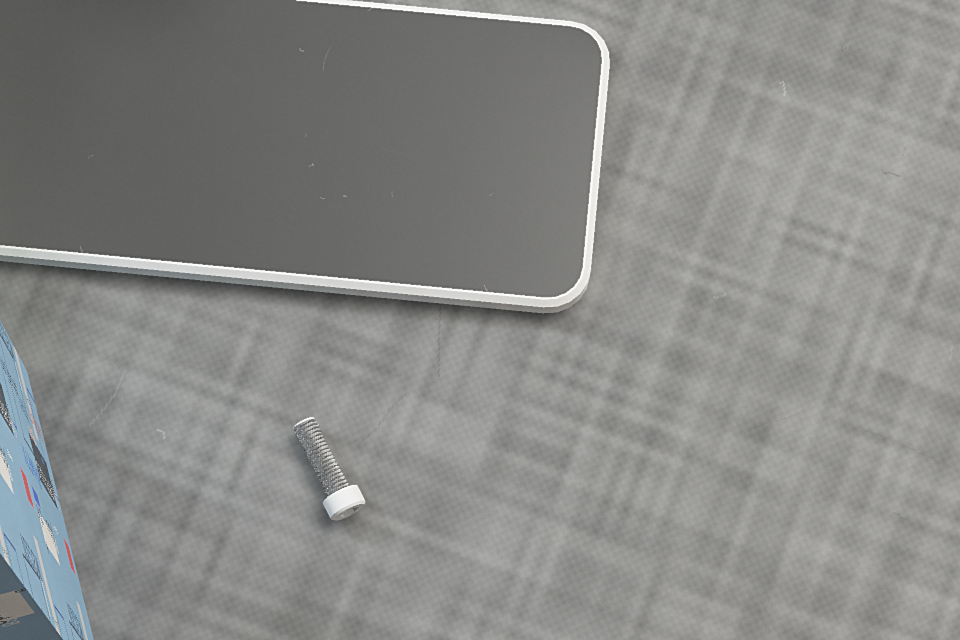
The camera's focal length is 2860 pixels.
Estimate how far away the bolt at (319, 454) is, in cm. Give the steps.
Real size ≈ 2.6 cm
Edge pixels: (302, 420), (350, 515)
Size in pixels = √((350 − 302)² + (515 − 420)²) = 106 px
Depth = focal length × real size ÷ size in pixels = 2860 × 2.6 ÷ 106 = 70.2 cm
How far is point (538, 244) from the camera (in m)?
0.70
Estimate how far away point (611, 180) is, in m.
0.71
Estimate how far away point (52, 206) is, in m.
0.70
